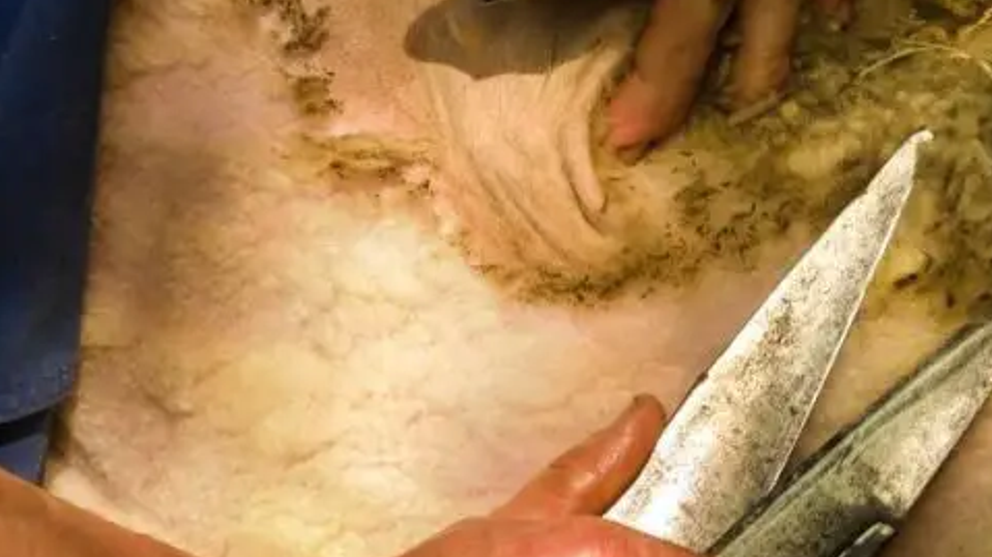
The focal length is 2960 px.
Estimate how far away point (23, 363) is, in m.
0.773
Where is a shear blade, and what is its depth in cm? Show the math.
Pixel: (765, 377)
Edge pixels: (663, 539), (926, 131)
Size in pixels = sqrt((926 - 663)^2 + (539 - 131)^2) = 485 px
Real size: about 11.5 cm
Distance from the camera = focal length * real size / size in pixels = 2960 * 11.5 / 485 = 70.2 cm
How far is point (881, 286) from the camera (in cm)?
70.4
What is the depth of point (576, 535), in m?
0.701
